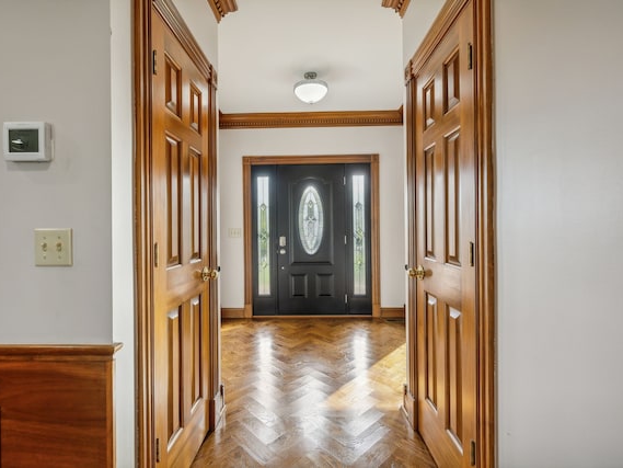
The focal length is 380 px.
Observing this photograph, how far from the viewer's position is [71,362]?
1133 millimetres

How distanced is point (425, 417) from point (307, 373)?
1.16m

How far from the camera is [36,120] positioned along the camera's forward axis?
114 centimetres

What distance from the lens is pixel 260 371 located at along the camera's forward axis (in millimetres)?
2982

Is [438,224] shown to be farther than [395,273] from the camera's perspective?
No

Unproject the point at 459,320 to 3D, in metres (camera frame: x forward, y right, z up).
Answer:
(1.53, 0.59, -0.34)

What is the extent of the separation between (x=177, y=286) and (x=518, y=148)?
4.50 feet

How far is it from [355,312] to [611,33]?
415 centimetres

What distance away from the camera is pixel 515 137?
1.17 metres

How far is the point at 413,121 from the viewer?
2.15m

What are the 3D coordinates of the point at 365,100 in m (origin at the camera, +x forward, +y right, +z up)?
(4.20, 0.59, 1.47)

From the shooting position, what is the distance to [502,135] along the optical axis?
4.05ft

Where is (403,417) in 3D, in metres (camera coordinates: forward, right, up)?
(2.24, 0.54, -1.07)

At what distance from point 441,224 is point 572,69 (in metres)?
0.88

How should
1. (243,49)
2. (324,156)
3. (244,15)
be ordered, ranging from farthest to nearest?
1. (324,156)
2. (243,49)
3. (244,15)

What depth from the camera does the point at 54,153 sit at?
3.76 ft

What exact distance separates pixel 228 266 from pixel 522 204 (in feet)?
12.9

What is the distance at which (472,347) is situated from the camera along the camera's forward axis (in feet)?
4.52

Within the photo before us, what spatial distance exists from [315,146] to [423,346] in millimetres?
3173

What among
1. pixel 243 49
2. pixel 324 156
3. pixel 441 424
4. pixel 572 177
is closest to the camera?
pixel 572 177

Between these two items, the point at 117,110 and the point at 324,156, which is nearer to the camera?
the point at 117,110

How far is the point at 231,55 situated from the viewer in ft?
10.0

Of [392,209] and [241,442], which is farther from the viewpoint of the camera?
[392,209]
